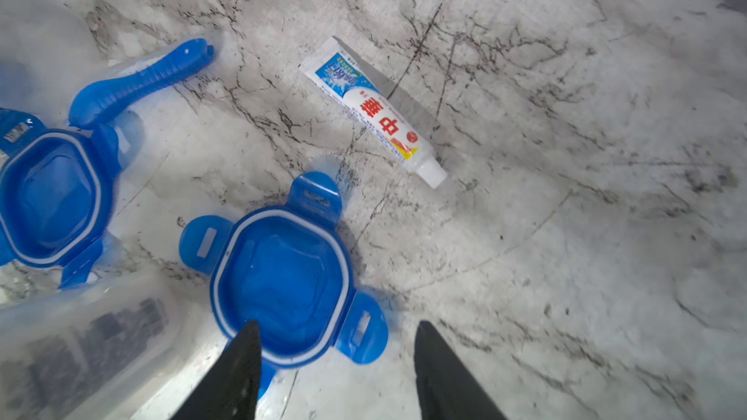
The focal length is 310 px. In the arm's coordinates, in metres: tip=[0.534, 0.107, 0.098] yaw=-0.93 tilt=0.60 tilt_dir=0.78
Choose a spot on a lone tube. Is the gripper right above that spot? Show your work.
Lone tube: at (374, 113)
Spot straight below the gripper: (354, 281)
Offset right in the picture ≈ 0.012 m
Offset up in the picture ≈ 0.090 m
Picture right, in the arm's axes = (cos(yaw), sin(yaw)) = (cos(-0.93), sin(-0.93)) = (0.598, -0.802)
Picture up, in the arm's axes = (-sin(yaw), cos(yaw)) = (0.802, 0.598)
Move = offset right × picture right + offset up × picture up = 0.012 × (0.598, -0.802) + 0.090 × (0.802, 0.598) = (0.079, 0.044) m
Target = tip + move = (0.534, 0.107) + (0.079, 0.044) = (0.613, 0.151) m
Length of the move = √(0.079² + 0.044²) = 0.090 m
Lined up (within 0.02 m)? 0.090 ≥ 0.02, so no
